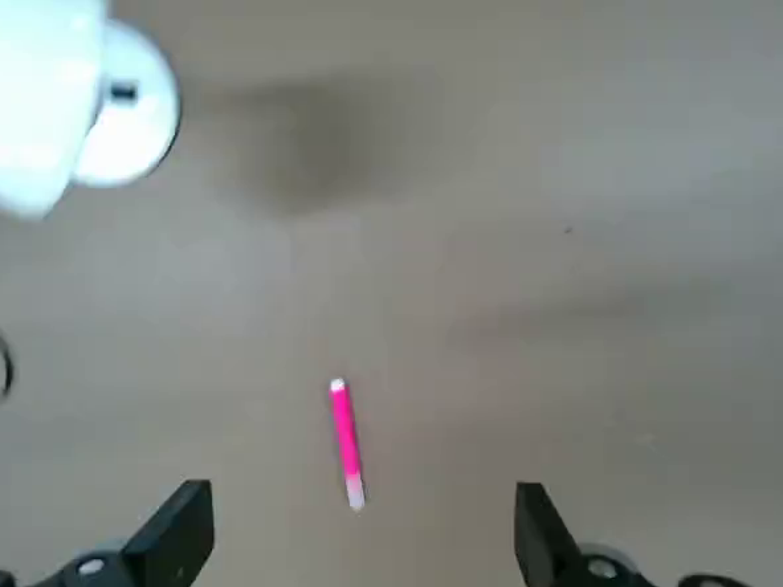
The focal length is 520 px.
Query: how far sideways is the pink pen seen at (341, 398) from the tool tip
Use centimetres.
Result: Should be 5.0cm left.
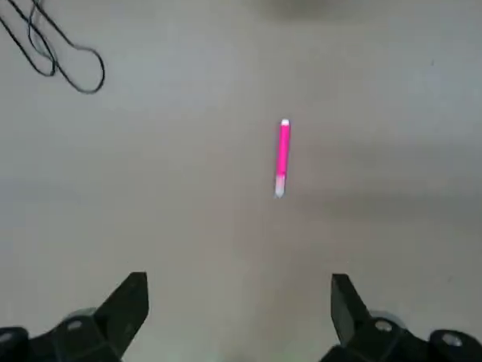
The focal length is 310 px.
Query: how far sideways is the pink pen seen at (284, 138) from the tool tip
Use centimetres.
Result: Should be 4.7cm right.
